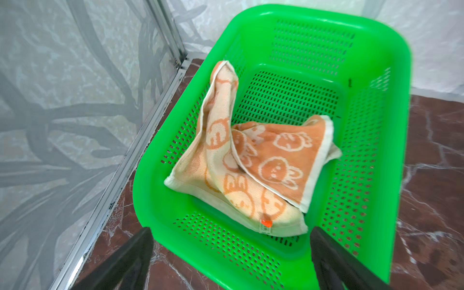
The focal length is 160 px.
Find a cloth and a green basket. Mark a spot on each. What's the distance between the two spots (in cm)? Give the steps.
Cloth: at (250, 167), depth ≈ 25.6 cm
Green basket: at (315, 61), depth ≈ 31.1 cm
Gap across the image ≈ 22.2 cm
Depth gap = 31.1 − 25.6 = 5.5 cm
Straight-line distance = √(gap across the image² + depth gap²) = √(22.2² + 5.5²) = 22.9 cm
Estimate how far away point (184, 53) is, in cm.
43.0
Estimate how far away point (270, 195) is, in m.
0.232
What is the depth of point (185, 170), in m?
0.242
